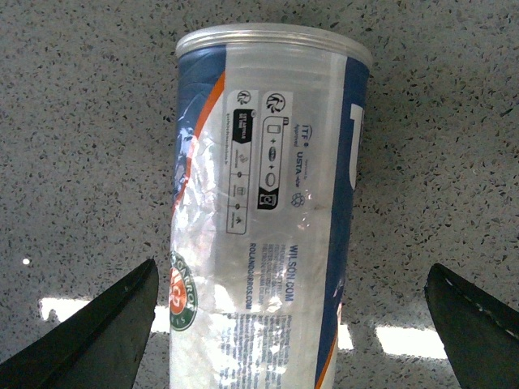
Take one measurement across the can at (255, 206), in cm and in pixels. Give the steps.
Real size: about 5.9 cm
Opposite edges: (173, 204), (351, 209)
Apparent size = sqrt((351 - 173)^2 + (209 - 204)^2) = 178 px
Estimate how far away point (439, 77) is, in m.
0.147
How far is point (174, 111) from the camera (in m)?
0.168
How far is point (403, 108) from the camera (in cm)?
15.0
